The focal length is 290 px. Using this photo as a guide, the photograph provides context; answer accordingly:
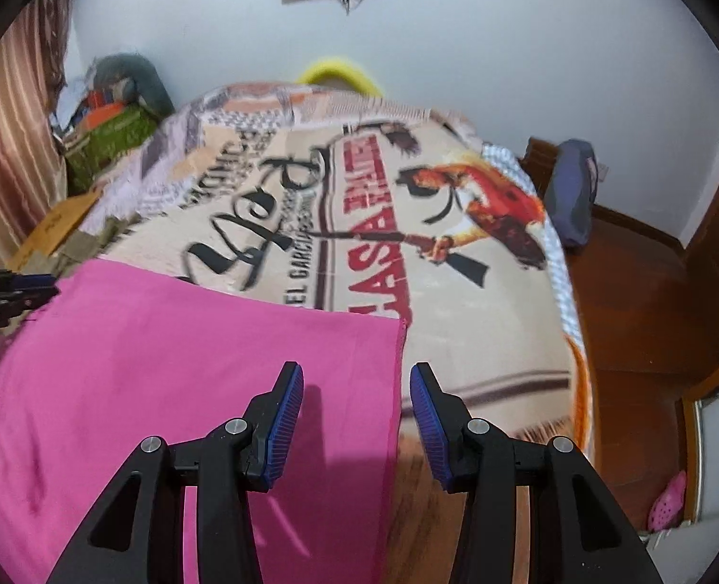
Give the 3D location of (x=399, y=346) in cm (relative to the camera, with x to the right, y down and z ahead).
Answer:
(2.2, 3.0, 15.6)

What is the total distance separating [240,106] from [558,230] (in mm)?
1077

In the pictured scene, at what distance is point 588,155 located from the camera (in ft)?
2.655

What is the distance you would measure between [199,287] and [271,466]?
0.144m

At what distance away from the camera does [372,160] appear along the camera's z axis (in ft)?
0.908

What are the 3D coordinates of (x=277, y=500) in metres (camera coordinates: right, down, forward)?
(-0.034, 0.086, 0.095)

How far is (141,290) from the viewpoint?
15.5 cm

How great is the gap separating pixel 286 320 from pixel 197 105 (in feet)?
1.710

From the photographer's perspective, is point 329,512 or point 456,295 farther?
point 456,295

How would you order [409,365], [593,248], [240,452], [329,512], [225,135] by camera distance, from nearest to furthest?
[240,452] → [329,512] → [409,365] → [225,135] → [593,248]

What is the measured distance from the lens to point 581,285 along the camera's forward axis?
2.831 ft

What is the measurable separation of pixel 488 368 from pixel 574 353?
0.103 meters

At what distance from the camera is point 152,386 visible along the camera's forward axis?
119 millimetres

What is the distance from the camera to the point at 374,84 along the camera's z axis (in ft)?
3.226

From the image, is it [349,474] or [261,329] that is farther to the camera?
[261,329]

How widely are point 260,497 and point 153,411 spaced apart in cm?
6.7

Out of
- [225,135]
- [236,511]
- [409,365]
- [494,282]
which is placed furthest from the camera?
[225,135]

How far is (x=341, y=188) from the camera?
0.255m

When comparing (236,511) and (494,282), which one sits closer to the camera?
(236,511)

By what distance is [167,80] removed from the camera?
38.51 inches

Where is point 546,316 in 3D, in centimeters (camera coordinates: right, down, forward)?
(12.7, 1.6, 17.1)

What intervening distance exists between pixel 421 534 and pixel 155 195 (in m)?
0.489

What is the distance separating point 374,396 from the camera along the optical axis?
13.5 centimetres
